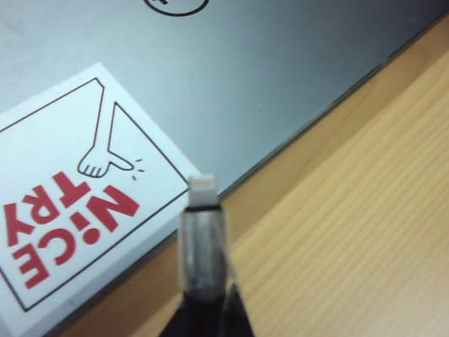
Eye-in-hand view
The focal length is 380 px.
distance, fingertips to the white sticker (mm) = 99
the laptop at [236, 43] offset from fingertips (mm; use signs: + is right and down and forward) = [+0, -26, +151]
